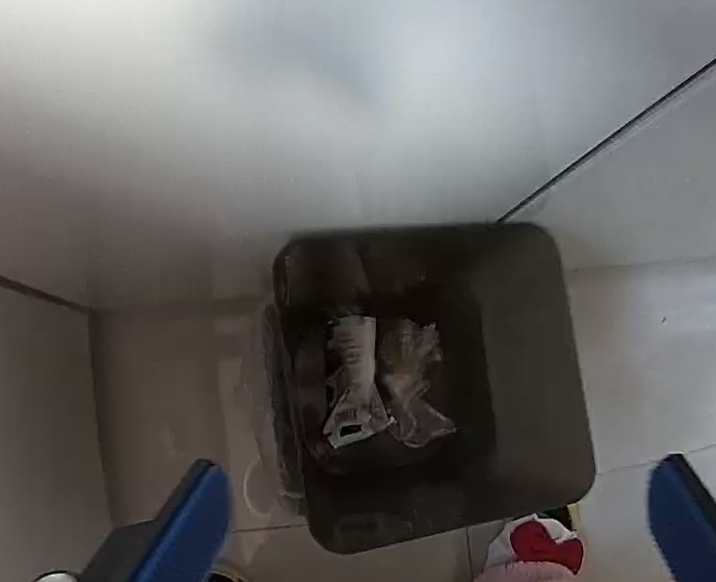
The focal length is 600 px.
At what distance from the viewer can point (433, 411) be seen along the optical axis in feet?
1.75

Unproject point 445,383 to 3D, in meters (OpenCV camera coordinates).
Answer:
(0.079, 0.084, 0.540)

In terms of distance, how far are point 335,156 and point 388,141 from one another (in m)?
0.03

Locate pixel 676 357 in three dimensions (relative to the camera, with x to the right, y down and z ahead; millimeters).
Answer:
(442, 93, 752)

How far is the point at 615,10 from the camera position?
0.14m

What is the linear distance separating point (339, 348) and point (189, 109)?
0.34 metres

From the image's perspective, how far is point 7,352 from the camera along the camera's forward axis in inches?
15.83

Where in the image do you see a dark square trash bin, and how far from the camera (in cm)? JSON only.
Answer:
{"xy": [540, 360], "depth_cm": 41.5}

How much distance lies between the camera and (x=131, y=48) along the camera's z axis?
0.487 ft

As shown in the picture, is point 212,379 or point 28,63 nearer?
point 28,63

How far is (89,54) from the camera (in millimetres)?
147

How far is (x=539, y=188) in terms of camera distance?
0.34 m

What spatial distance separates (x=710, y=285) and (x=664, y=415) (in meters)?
0.21

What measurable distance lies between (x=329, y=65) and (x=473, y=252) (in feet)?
0.99

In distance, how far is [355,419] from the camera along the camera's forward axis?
0.52m

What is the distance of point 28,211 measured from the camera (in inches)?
10.67

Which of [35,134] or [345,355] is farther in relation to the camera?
[345,355]

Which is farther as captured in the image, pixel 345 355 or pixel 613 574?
pixel 613 574
